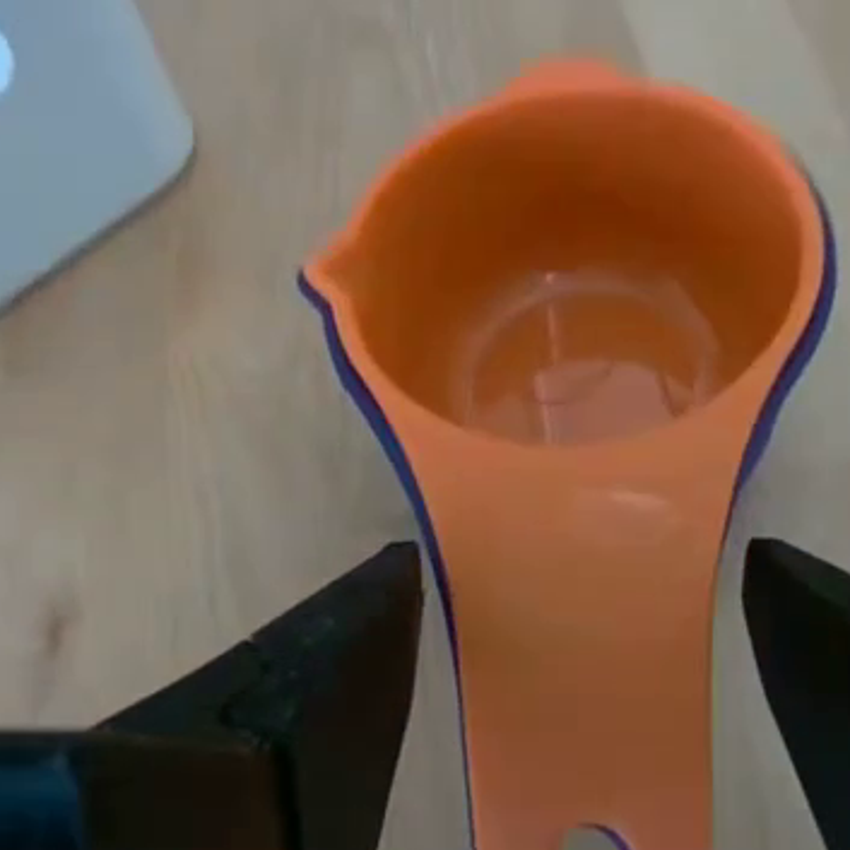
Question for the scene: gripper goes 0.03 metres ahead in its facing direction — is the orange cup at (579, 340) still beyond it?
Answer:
yep
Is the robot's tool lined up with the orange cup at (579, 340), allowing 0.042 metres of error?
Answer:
yep
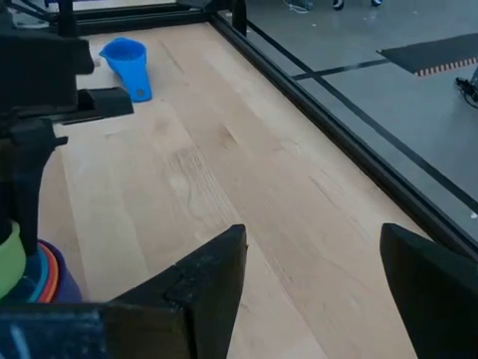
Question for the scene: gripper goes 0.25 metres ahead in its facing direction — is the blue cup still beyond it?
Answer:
yep
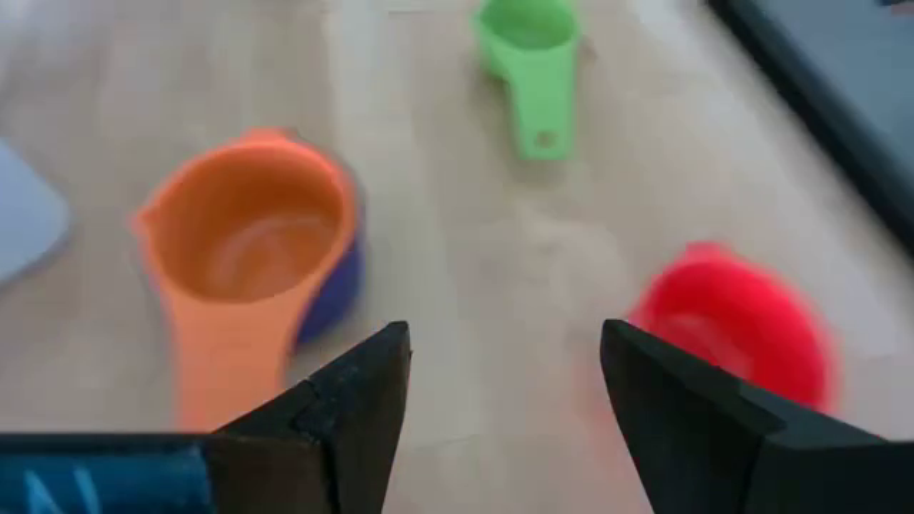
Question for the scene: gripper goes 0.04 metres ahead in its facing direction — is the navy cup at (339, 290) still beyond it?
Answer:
yep
